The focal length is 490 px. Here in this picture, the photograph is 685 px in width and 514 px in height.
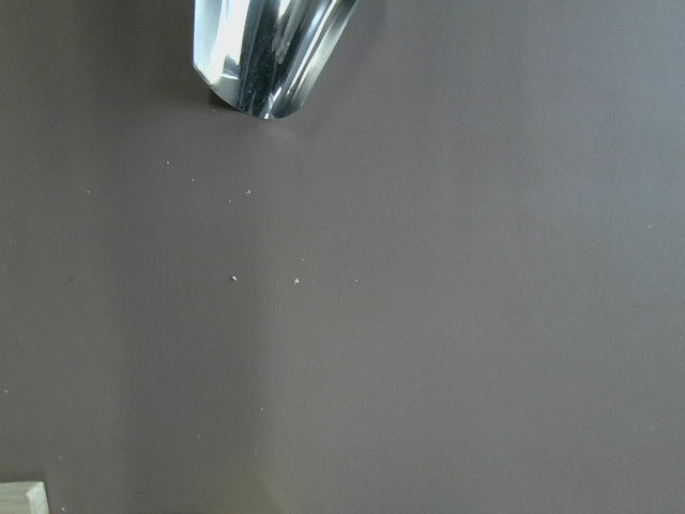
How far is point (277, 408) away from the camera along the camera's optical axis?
32.3 centimetres

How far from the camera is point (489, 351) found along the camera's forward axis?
0.32 meters

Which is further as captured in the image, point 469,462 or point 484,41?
point 469,462

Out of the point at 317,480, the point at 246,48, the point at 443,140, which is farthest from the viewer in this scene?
the point at 317,480

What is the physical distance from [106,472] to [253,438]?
10.3 centimetres

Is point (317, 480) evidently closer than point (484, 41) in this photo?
No

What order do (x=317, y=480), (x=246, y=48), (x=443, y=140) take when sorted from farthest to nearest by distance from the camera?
(x=317, y=480)
(x=443, y=140)
(x=246, y=48)

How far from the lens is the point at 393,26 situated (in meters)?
0.30

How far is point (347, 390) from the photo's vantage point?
321mm

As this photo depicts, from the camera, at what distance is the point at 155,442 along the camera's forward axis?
32.8 centimetres

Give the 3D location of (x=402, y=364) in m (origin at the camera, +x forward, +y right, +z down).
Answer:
(0.318, 0.038, 0.070)

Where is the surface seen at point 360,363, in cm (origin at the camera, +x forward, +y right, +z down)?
(31.9, 1.0, 7.0)

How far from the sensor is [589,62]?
0.30 meters

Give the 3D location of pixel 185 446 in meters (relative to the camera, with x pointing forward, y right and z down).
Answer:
(0.328, -0.105, 0.126)

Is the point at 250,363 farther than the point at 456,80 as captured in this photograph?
Yes

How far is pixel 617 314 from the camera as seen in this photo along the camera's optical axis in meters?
0.31

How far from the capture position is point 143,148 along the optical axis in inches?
12.20

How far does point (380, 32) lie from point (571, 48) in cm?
11.5

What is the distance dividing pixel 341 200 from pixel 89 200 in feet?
0.53

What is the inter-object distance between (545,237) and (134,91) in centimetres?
27.1

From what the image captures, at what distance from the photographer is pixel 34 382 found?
326mm

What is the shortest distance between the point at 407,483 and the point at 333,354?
0.323 feet

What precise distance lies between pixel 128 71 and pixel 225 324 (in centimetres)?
16.9
